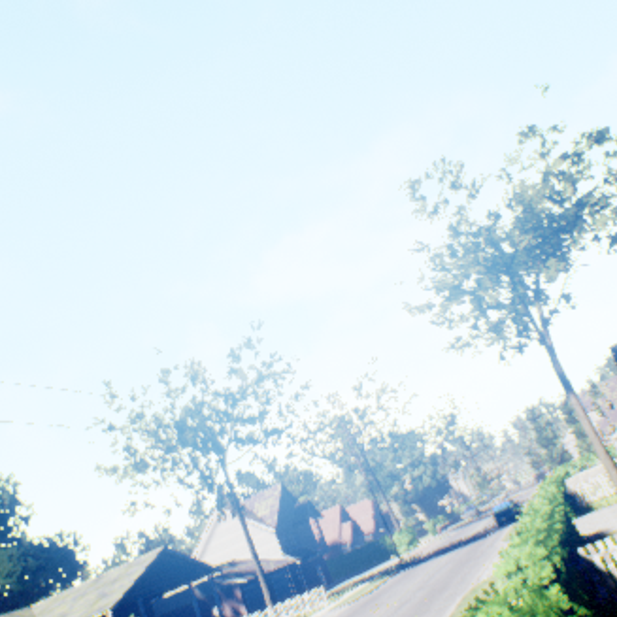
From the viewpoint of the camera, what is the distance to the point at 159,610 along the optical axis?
175 feet

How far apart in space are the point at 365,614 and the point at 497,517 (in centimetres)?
2194

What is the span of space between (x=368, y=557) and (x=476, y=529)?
16583 millimetres

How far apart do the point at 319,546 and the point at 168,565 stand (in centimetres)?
3599

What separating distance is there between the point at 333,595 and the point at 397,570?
660cm

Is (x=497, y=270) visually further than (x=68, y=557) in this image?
No

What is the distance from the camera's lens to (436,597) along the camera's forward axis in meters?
25.1

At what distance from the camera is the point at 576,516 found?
110 feet

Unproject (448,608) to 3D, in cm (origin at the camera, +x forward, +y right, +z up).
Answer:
(2165, 468, -1025)

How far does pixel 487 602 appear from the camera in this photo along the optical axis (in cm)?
812

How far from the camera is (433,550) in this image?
5411 centimetres

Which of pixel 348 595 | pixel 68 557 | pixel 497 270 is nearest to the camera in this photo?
pixel 497 270

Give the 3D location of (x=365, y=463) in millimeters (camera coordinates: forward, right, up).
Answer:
(77587, 6715, -19223)

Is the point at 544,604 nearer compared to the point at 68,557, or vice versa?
the point at 544,604

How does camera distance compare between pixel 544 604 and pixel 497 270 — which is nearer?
pixel 544 604

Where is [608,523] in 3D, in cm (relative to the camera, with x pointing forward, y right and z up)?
(2634, 1227, -881)

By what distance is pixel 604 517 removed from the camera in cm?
2867

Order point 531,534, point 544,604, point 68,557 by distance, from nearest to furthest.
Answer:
point 544,604, point 531,534, point 68,557

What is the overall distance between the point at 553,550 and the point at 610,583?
220cm

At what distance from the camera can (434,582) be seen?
100 feet

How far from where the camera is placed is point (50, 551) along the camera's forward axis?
3079 inches

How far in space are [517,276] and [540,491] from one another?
48.5 ft

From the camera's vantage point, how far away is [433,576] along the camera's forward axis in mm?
33217
